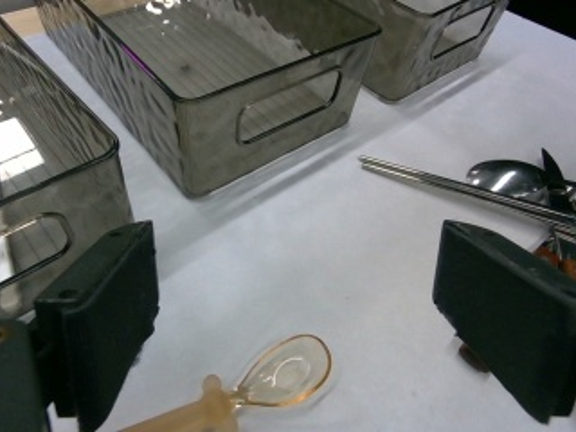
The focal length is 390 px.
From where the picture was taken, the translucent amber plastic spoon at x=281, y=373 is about 18.9 centimetres away.
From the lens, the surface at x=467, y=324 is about 9.0 centimetres away.
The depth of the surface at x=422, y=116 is 33.4 centimetres.
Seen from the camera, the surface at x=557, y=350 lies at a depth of 6.9 centimetres.
